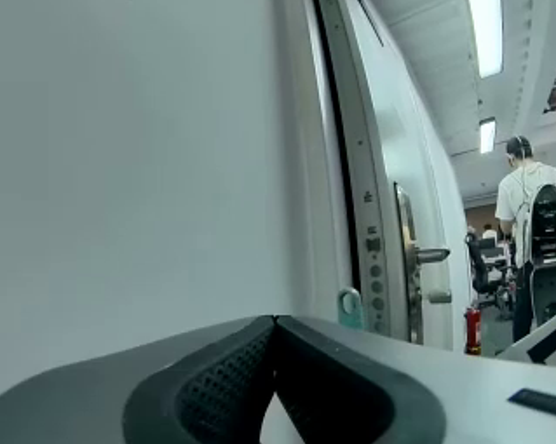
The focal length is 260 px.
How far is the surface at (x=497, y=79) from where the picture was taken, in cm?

224 cm.

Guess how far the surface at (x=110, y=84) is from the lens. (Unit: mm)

152 mm.

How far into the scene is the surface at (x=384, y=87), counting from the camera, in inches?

22 in.

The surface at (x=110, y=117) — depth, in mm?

153 mm.

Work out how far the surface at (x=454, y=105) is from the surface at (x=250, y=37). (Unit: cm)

366 cm.

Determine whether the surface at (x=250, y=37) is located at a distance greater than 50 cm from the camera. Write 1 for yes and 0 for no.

0

